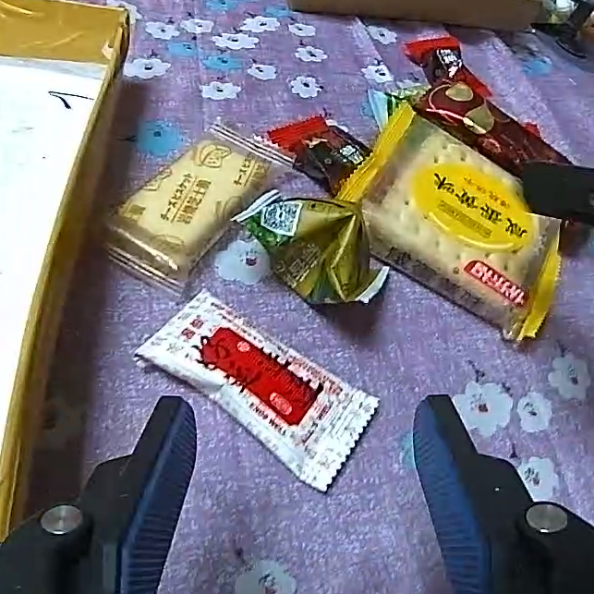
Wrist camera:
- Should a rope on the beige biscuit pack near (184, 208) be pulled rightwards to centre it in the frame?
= yes
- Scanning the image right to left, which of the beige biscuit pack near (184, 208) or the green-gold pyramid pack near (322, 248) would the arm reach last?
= the beige biscuit pack
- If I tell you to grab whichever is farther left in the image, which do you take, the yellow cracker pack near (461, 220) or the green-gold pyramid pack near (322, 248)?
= the green-gold pyramid pack
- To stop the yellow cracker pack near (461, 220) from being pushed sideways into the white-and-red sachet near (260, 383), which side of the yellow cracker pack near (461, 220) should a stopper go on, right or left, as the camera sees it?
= left
